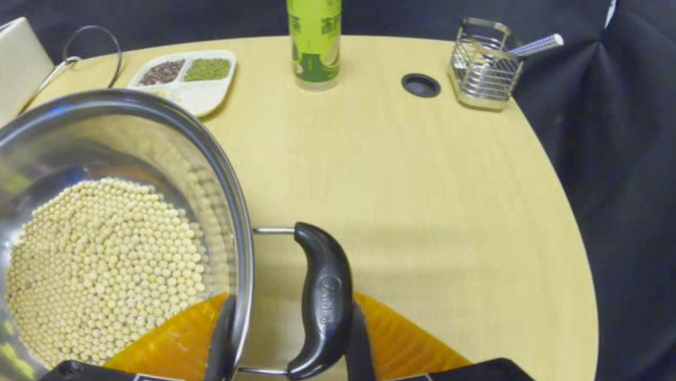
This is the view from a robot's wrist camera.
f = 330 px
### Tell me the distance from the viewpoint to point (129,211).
20.7 cm

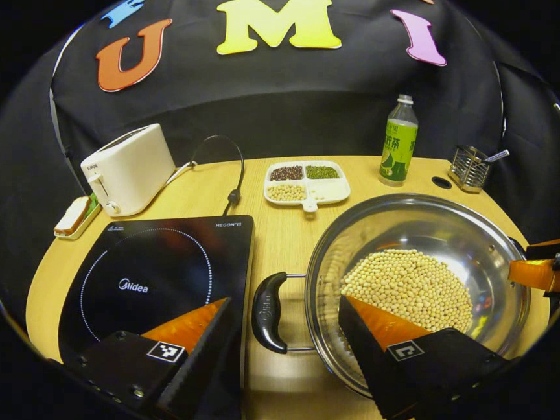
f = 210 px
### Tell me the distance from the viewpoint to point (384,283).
18.7 cm

